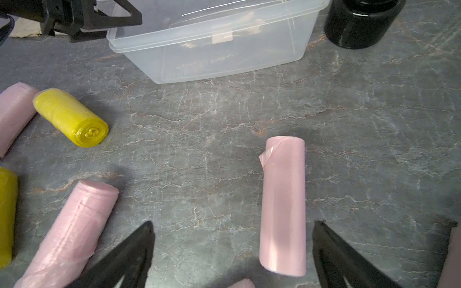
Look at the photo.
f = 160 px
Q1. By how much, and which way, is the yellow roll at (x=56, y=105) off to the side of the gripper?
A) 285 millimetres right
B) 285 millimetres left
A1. B)

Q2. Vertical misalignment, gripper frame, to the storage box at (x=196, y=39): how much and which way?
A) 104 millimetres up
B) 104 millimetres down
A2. A)

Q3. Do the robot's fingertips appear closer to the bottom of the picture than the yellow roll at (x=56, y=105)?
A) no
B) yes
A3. B)

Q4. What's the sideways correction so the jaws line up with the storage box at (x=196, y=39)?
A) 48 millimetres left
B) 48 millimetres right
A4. A)

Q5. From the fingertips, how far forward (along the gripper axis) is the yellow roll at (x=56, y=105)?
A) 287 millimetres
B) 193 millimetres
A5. B)

